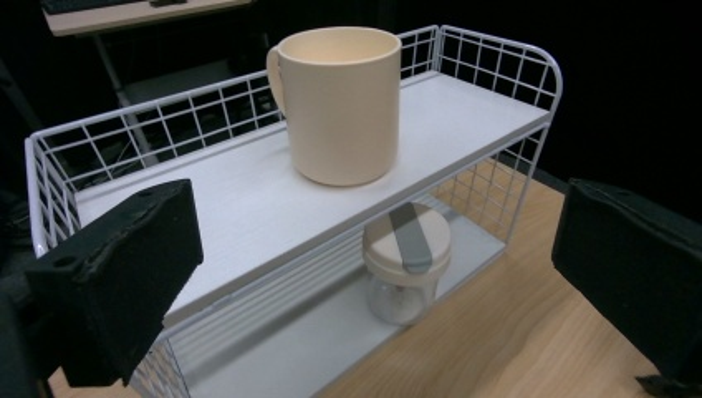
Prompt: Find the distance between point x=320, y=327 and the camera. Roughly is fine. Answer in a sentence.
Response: The scene depth at point x=320, y=327 is 15 inches.

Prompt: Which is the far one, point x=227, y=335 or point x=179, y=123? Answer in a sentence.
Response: For point x=227, y=335 versus point x=179, y=123, the deeper object is point x=179, y=123.

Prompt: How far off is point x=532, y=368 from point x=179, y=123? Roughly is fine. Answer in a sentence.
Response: Going straight from point x=179, y=123 to point x=532, y=368 covers 85 inches.

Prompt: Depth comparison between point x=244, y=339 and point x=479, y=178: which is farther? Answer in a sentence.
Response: Between point x=244, y=339 and point x=479, y=178, the one lying at greater depth is point x=479, y=178.

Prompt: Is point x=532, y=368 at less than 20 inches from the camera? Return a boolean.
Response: true

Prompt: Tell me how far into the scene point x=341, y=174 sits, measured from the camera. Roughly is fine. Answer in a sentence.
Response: In this image, the depth of point x=341, y=174 is roughly 10 inches.

